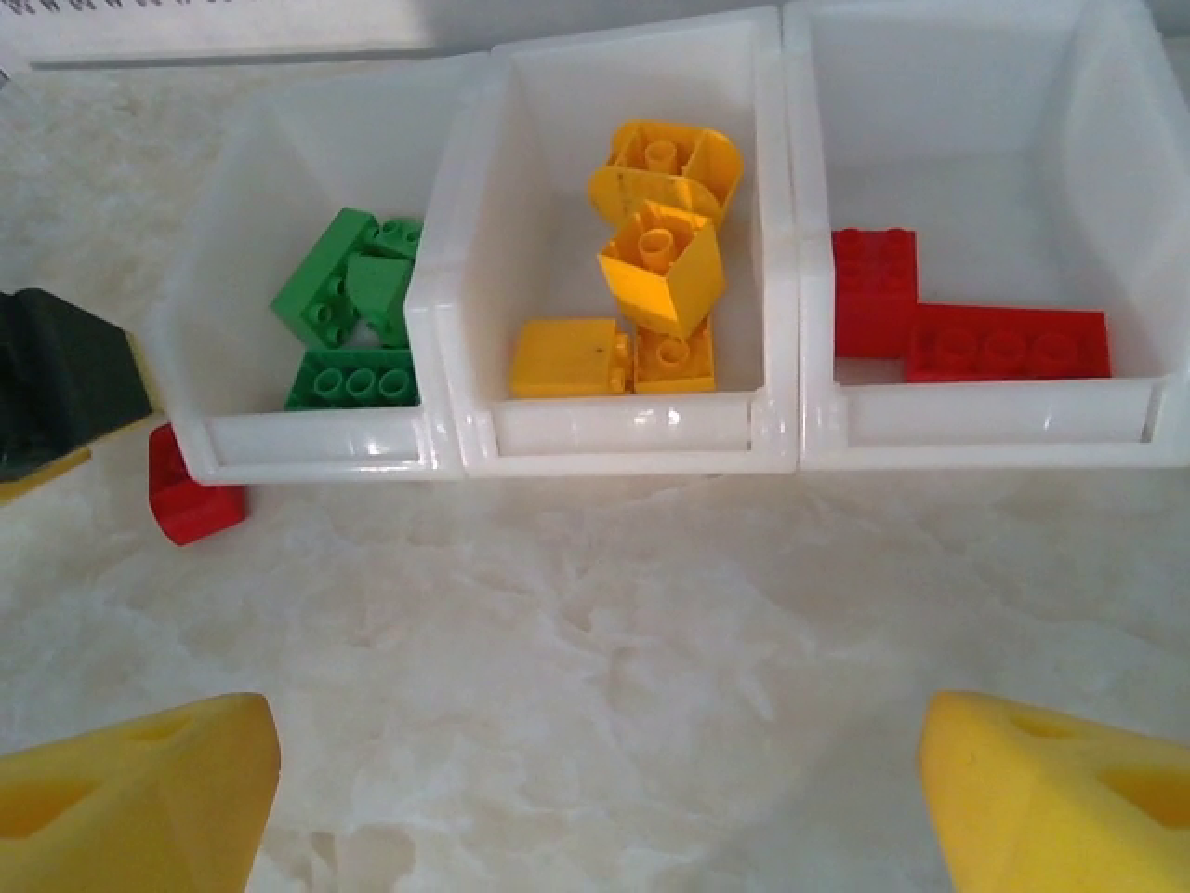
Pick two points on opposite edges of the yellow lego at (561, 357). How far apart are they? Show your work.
Actual size ≈ 4.6 cm
Endpoints: (514, 360), (631, 355)
Size in the image = √((631 − 514)² + (360 − 355)²) = 117 px
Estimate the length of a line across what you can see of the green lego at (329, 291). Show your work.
Actual size ≈ 6.4 cm
Endpoints: (298, 336), (376, 226)
Size in the image = √((376 − 298)² + (336 − 226)²) = 135 px
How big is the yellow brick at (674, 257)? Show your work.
Actual size ≈ 4.9 cm
Endpoints: (627, 317), (705, 218)
Size in the image = √((705 − 627)² + (317 − 218)²) = 126 px
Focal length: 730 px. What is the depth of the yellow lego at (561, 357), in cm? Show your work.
Depth = focal length × actual size ÷ size in the image = 730 × 4.6 ÷ 117 = 28.7 cm
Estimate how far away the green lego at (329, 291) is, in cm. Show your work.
Depth = focal length × actual size ÷ size in the image = 730 × 6.4 ÷ 135 = 34.6 cm
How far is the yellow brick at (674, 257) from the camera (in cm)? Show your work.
Depth = focal length × actual size ÷ size in the image = 730 × 4.9 ÷ 126 = 28.4 cm
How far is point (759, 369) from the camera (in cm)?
29.6
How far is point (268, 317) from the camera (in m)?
0.343
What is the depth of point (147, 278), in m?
0.415
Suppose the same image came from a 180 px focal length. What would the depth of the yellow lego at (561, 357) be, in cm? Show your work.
Depth = focal length × actual size ÷ size in the image = 180 × 4.6 ÷ 117 = 7.1 cm
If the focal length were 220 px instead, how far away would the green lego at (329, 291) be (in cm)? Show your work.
Depth = focal length × actual size ÷ size in the image = 220 × 6.4 ÷ 135 = 10.4 cm
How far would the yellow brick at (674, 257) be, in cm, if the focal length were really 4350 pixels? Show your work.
Depth = focal length × actual size ÷ size in the image = 4350 × 4.9 ÷ 126 = 169.2 cm
